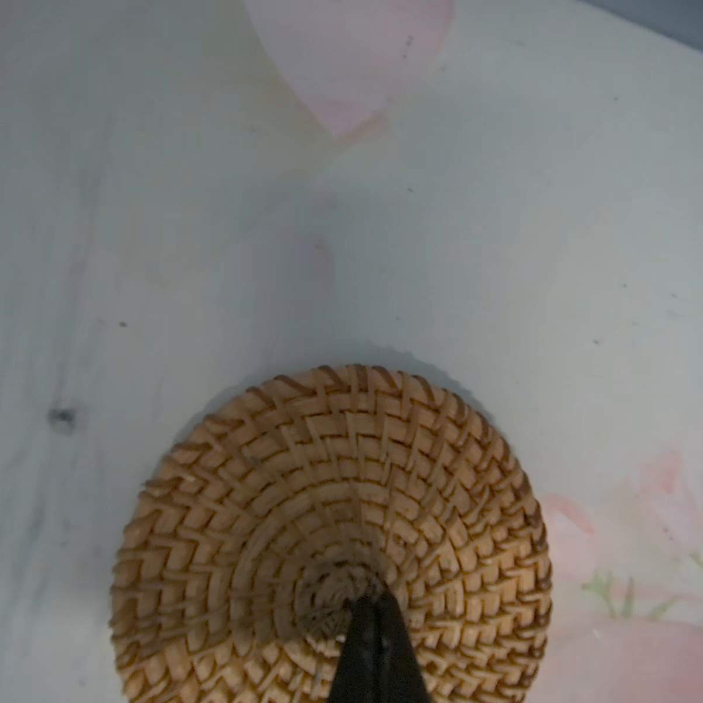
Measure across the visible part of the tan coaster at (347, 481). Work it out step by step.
Actual span ≈ 10.3 cm
Edges: (124, 534), (544, 534)
Span in pixels = 544 − 124 = 420 px
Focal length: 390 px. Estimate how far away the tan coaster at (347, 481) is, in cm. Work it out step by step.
Distance = focal length × actual span / span in pixels = 390 × 10.3 / 420 = 9.6 cm
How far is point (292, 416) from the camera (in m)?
0.093
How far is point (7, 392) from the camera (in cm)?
8.8
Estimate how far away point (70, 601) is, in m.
0.092
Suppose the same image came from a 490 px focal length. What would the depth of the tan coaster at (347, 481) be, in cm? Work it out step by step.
Distance = focal length × actual span / span in pixels = 490 × 10.3 / 420 = 12.0 cm
